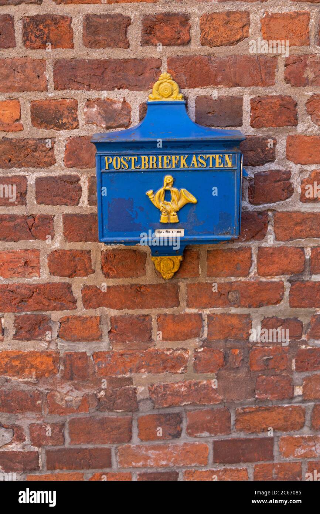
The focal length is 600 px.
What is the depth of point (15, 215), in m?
1.539
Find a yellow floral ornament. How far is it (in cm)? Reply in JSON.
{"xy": [165, 89], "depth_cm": 147.3}
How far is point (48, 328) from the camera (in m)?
1.585
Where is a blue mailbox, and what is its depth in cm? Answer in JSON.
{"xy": [168, 181], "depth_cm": 136.9}
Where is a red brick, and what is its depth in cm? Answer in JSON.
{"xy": [106, 73], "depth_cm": 148.5}
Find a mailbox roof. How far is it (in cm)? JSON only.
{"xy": [168, 126], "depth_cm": 141.0}
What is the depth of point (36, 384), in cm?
160.0
